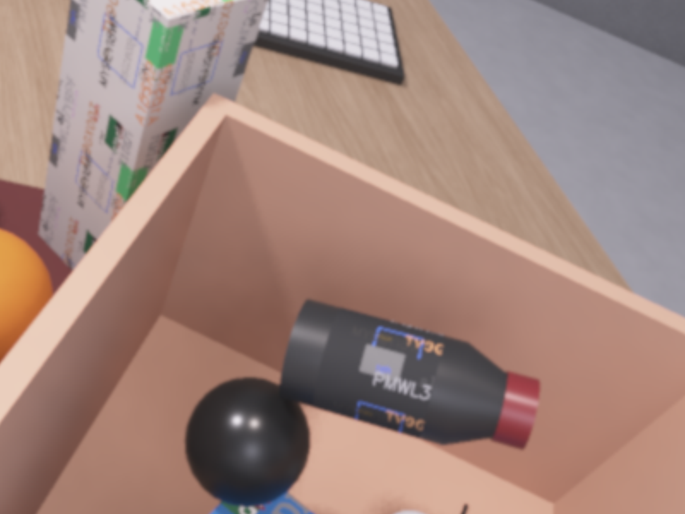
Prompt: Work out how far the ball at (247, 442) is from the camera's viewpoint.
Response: 332mm

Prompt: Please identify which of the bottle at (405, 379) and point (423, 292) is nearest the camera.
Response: The bottle at (405, 379)

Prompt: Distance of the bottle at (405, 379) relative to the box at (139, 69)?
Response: 196mm

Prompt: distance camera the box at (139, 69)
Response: 381mm

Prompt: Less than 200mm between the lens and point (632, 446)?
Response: No

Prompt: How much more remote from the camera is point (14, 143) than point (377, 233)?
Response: 146mm

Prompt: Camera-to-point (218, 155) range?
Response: 408mm

